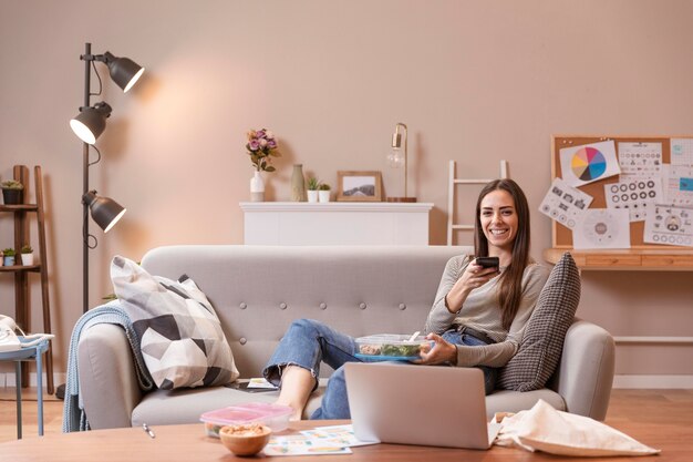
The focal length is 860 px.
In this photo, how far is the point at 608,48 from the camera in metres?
4.79

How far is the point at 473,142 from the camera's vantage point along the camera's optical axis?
4.75 m

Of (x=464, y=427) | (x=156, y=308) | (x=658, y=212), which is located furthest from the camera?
(x=658, y=212)

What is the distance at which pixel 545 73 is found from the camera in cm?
477

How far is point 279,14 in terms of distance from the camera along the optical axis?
15.5 feet

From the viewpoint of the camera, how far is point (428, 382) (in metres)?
1.59

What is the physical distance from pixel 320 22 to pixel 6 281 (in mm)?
2257

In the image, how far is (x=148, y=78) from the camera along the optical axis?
15.6 ft

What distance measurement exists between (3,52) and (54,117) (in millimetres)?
450

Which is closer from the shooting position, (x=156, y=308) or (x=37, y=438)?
(x=37, y=438)

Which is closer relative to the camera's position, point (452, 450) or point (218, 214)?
point (452, 450)

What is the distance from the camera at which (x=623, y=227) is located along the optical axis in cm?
471

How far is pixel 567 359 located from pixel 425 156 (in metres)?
2.34

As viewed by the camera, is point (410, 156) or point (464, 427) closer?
point (464, 427)

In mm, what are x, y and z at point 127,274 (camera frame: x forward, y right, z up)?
(2695, -689, -136)

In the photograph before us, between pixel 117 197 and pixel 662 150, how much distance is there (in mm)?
3033

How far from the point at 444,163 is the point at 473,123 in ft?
0.89

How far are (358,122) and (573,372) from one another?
2.53 meters

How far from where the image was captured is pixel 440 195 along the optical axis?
477cm

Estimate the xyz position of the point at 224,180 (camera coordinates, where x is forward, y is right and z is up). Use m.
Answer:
(4.76, -0.68, 0.28)

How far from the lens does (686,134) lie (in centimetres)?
478

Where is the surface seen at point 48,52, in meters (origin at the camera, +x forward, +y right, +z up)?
(4.73, -1.65, 0.99)

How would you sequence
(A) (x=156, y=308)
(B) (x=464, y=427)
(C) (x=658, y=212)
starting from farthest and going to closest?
(C) (x=658, y=212)
(A) (x=156, y=308)
(B) (x=464, y=427)
